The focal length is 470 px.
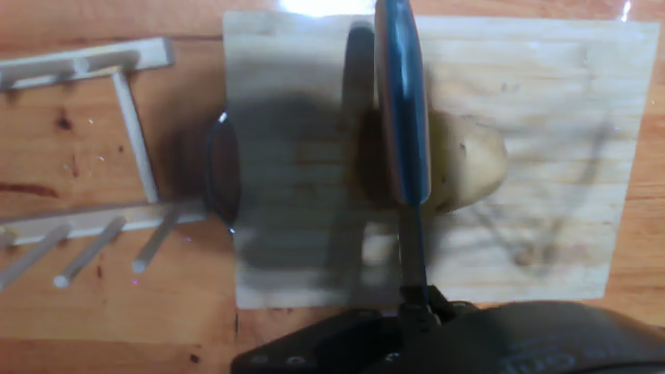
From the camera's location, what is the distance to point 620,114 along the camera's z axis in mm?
381

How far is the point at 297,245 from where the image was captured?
15.43 inches

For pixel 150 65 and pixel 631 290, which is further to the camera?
pixel 631 290

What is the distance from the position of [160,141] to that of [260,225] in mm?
102

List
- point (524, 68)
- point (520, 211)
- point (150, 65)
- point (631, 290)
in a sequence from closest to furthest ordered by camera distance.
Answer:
point (150, 65) → point (524, 68) → point (520, 211) → point (631, 290)

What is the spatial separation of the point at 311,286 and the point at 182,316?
0.119 m

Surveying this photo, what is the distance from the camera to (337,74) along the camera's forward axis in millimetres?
352

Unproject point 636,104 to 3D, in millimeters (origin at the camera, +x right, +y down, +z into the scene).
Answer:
(239, -68, 379)

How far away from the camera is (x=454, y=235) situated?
402 millimetres

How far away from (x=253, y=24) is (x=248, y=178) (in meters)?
0.115

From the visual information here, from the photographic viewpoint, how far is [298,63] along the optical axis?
347mm

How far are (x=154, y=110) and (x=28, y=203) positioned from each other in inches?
5.03

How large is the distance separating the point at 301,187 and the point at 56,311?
24.0cm

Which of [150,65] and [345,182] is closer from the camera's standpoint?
[150,65]

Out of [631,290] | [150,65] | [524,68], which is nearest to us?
[150,65]

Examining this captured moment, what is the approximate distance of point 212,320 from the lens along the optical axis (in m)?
0.422

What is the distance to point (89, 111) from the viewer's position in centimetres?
36.0

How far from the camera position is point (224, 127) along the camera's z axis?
371 millimetres

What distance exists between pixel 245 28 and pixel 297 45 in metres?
0.038

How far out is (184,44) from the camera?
0.352 metres

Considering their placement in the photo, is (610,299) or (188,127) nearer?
(188,127)

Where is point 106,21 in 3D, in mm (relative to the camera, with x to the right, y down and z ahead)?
(-169, -122, 343)

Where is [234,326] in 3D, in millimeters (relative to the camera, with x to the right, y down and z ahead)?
(-95, 125, 426)
